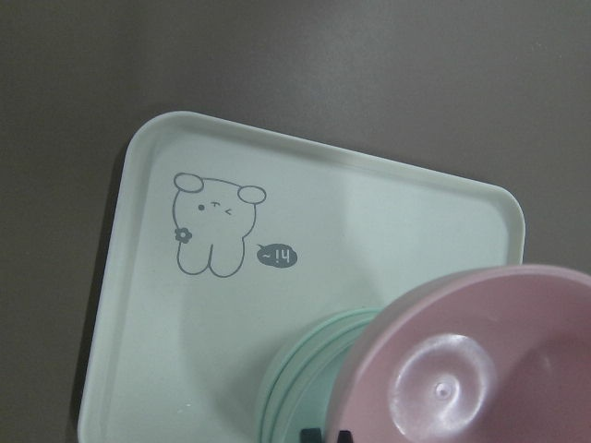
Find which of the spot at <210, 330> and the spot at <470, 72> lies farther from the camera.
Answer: the spot at <470, 72>
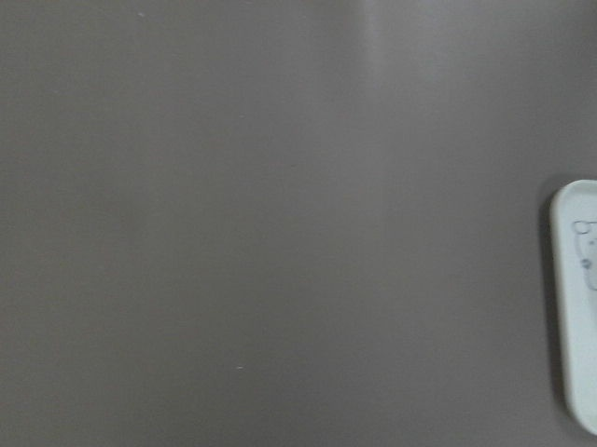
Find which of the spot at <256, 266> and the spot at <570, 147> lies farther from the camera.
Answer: the spot at <570, 147>
